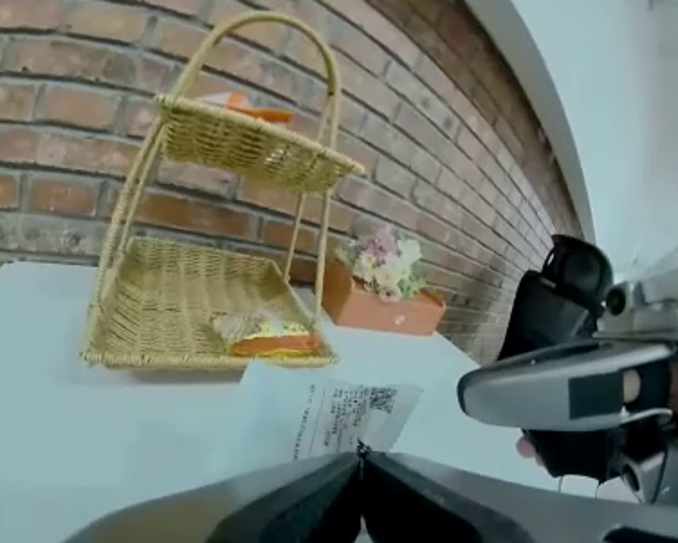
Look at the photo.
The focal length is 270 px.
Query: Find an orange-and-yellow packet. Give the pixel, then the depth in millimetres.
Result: (x=269, y=340), 216 mm
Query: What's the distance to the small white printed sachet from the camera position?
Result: 112 mm
